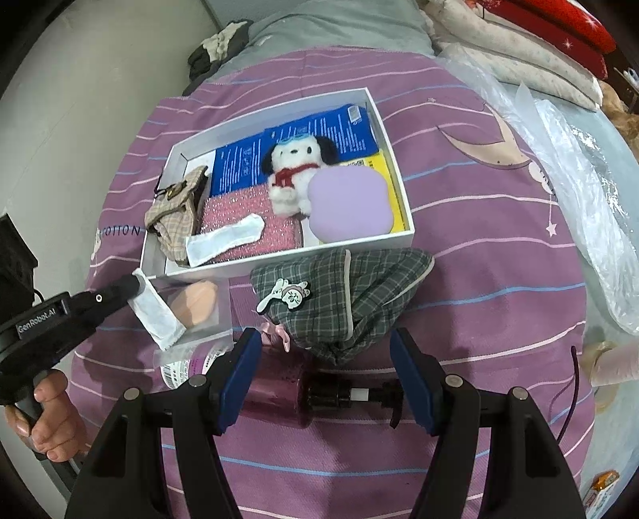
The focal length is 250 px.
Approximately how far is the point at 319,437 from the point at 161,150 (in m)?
0.403

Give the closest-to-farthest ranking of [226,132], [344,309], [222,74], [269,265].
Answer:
[344,309] < [269,265] < [226,132] < [222,74]

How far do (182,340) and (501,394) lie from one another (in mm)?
202

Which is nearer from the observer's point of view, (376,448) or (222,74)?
(376,448)

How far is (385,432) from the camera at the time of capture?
13.9cm

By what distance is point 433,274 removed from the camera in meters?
0.165

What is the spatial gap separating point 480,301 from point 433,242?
5.8 centimetres

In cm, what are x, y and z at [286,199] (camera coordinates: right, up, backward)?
(-2.9, 5.2, -17.9)

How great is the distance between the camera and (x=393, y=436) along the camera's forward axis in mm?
136

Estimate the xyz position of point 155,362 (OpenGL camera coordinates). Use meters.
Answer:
(-0.139, -0.077, -0.154)

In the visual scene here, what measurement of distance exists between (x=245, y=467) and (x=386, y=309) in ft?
0.539

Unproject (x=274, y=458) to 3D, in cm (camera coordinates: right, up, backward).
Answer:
(-3.8, -14.2, -13.9)

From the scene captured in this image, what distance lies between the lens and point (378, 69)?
24.2cm

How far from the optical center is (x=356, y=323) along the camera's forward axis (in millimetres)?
135

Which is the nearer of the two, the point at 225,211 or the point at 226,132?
the point at 225,211

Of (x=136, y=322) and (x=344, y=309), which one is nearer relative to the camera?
(x=344, y=309)

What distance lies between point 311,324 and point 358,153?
0.524 ft

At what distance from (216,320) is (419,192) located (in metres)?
0.200

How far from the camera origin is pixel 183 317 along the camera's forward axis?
178 mm

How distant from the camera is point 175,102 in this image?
343 millimetres

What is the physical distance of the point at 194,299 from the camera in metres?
0.188

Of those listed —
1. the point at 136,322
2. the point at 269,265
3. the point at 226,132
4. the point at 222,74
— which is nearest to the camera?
the point at 269,265

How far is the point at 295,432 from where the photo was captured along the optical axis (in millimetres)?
149
